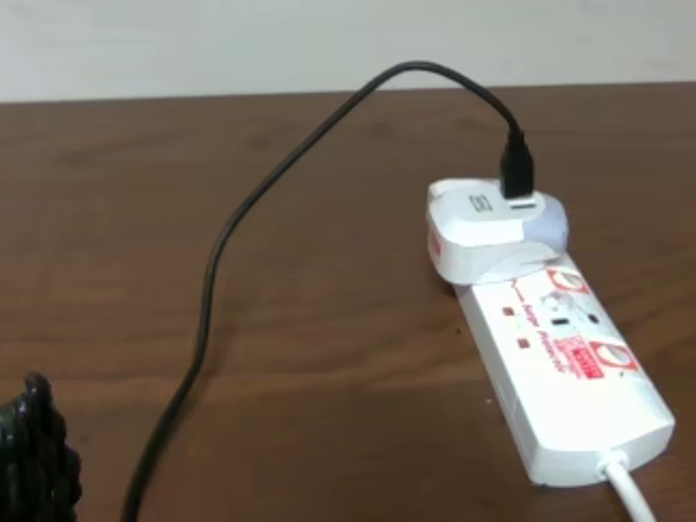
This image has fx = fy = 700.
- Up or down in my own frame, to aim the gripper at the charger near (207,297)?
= down
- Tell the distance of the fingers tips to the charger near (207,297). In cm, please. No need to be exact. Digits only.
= 29
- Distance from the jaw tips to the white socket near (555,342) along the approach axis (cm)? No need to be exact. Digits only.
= 19
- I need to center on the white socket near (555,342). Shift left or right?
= right
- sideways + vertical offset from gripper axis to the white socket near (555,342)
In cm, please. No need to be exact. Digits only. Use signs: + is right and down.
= (7, 12)
